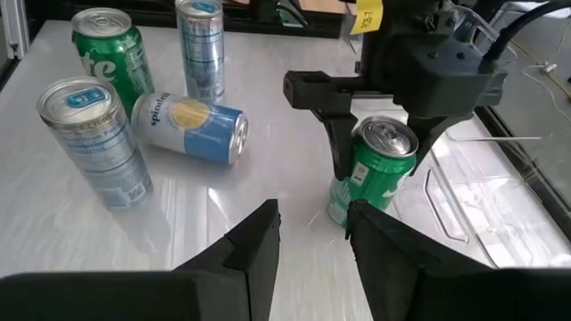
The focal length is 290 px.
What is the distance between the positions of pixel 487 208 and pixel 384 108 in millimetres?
214

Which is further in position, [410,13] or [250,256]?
[410,13]

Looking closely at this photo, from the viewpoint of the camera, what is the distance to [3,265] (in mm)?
266

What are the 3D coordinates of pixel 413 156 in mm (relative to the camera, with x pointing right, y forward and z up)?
(110, 255, 5)

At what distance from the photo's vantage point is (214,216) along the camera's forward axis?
33.0 cm

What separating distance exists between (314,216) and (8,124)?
1.299 ft

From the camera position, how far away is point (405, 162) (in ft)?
0.821

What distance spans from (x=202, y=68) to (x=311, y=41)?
11.82 inches

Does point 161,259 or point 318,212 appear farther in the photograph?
point 318,212

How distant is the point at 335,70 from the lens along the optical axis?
538mm

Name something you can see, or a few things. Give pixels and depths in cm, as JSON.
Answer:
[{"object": "green aluminium can", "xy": [379, 169], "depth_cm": 25.2}]

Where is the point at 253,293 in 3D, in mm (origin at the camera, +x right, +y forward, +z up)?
(-8, 64, -29)

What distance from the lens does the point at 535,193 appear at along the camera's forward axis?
16.87 inches

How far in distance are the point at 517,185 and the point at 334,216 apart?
311mm

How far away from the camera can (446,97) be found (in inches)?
7.34

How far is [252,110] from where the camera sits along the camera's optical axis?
0.441 meters

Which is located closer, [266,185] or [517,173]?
[266,185]

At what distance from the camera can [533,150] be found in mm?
491
